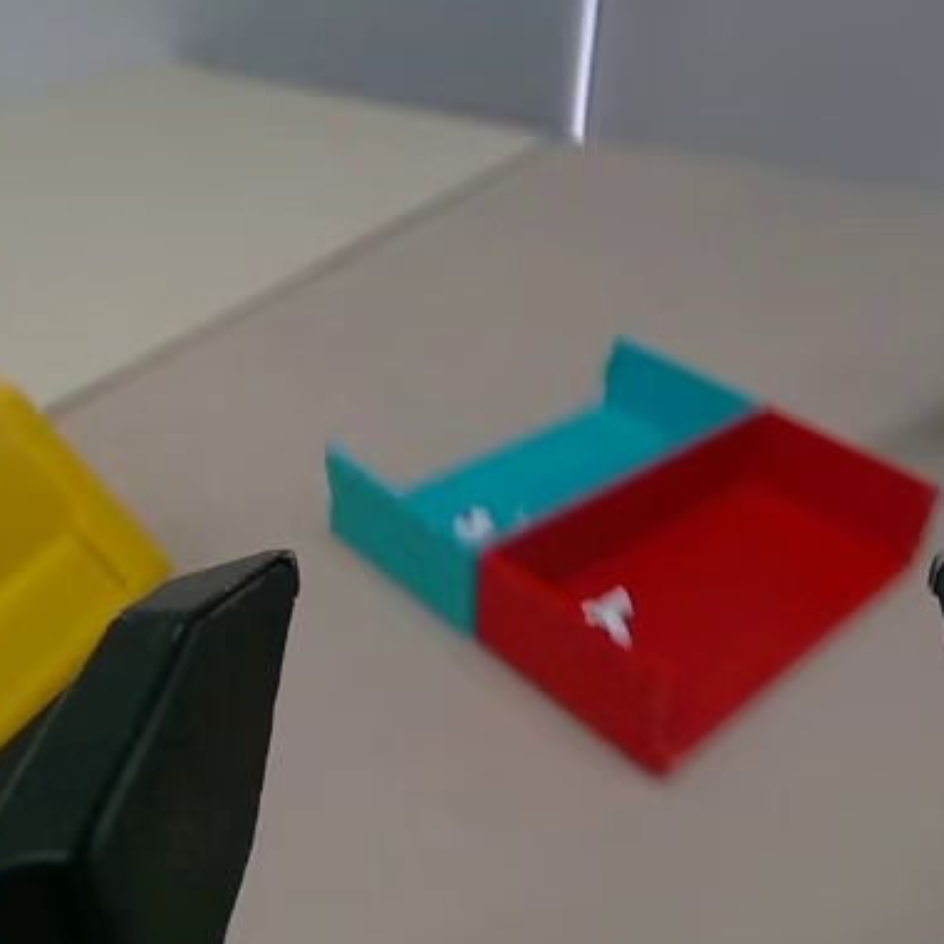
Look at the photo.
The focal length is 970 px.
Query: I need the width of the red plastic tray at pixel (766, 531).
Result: 7.4 cm
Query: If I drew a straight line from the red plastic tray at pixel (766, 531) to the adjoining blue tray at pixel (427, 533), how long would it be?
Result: 12.8 cm
